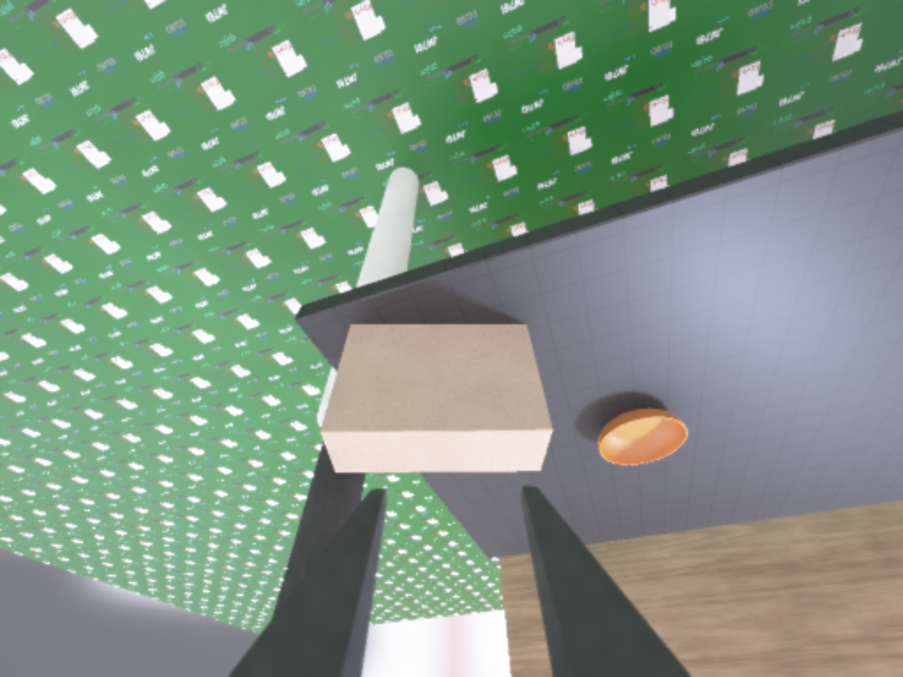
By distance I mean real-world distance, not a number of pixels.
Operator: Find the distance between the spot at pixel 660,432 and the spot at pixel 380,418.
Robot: 43.6 cm
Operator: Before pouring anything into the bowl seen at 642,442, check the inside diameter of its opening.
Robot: 11.2 cm
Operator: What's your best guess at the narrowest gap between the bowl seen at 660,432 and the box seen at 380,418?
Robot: 16.1 cm
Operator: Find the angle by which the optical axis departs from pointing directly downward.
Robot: 42 deg
